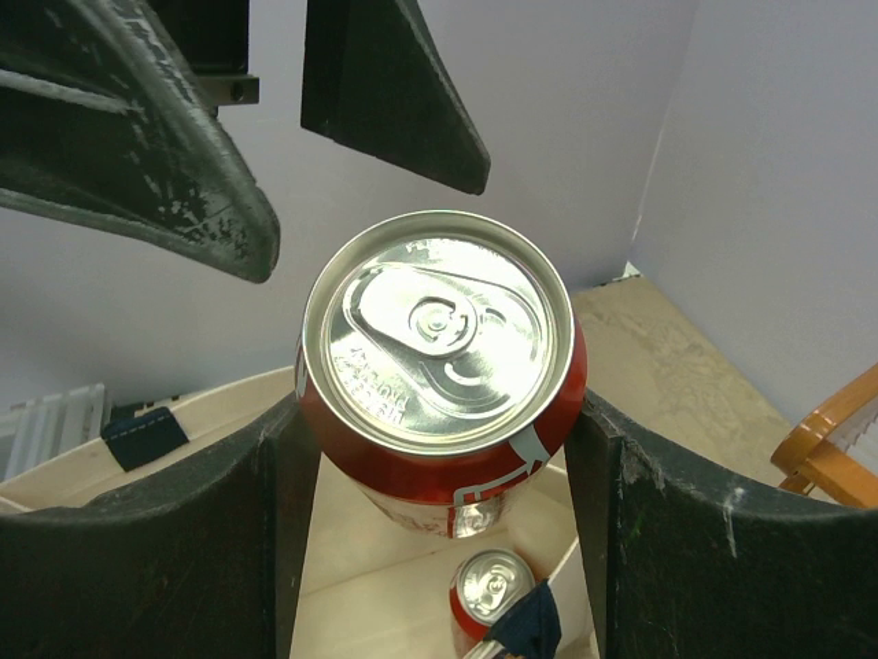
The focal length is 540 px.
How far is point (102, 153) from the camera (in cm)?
9.9
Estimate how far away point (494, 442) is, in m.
0.098
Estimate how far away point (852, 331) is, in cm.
51.5
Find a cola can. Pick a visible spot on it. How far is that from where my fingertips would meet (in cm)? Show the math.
Where the fingertips would meet: pixel (444, 394), depth ≈ 15.0 cm
Cola can: pixel (441, 367), depth ≈ 10.5 cm
Ahead = object depth - fingertip depth = 10.5 - 15.0 = -4.5 cm
Right of the fingertips ≈ 0.0 cm
Down from the fingertips ≈ -1.0 cm
Straight-line distance = √(ahead² + right² + down²) = √((-4.5)² + 0.0² + (-1.0)²) = 4.6 cm
